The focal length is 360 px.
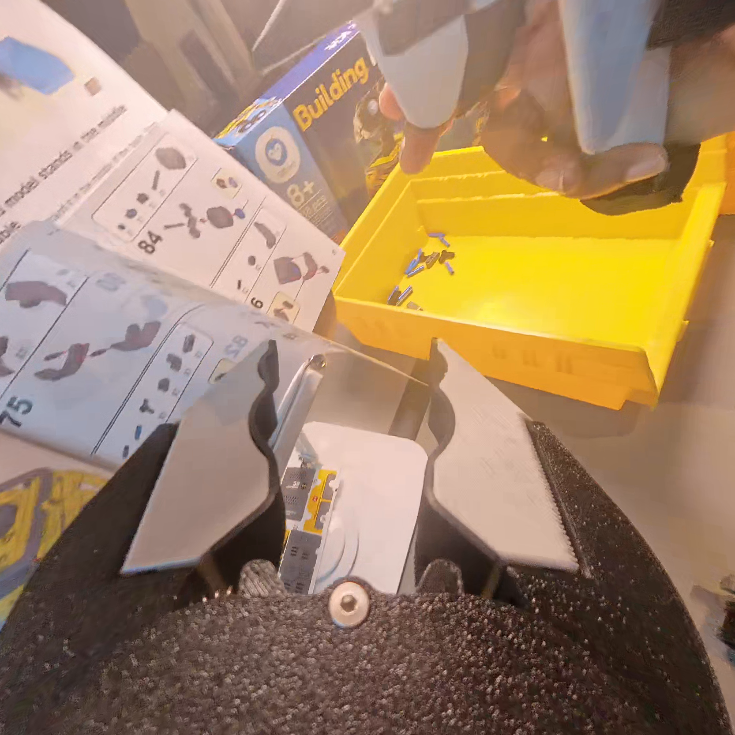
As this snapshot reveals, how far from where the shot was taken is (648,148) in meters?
0.126

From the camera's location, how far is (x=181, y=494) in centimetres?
7.1

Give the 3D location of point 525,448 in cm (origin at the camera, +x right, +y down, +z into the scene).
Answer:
(3.8, 2.0, 8.5)

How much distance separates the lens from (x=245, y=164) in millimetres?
338

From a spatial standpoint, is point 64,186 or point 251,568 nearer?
point 251,568

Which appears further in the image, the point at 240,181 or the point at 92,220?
the point at 240,181

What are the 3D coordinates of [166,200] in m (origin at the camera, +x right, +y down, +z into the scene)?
(-0.107, -0.088, 0.190)

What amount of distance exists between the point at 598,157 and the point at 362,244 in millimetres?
291

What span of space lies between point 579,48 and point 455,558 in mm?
109

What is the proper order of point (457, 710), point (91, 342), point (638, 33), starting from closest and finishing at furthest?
point (457, 710) < point (638, 33) < point (91, 342)

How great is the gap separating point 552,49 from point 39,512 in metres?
0.247

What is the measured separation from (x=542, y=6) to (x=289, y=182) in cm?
29.0

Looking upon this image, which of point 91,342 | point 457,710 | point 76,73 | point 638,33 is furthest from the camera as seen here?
point 76,73

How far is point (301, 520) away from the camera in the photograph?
0.330 m

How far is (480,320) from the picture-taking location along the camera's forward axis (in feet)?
1.245

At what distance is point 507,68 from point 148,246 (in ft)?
0.576

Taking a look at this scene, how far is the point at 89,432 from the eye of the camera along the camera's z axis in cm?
14.7

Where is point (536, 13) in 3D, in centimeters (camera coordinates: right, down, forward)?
(5.6, -11.8, 12.5)

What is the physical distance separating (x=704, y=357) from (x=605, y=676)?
0.330 metres

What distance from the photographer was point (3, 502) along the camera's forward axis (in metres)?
0.124

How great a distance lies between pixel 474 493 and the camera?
73mm

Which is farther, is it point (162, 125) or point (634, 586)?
point (162, 125)

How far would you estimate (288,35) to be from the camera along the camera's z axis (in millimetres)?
126
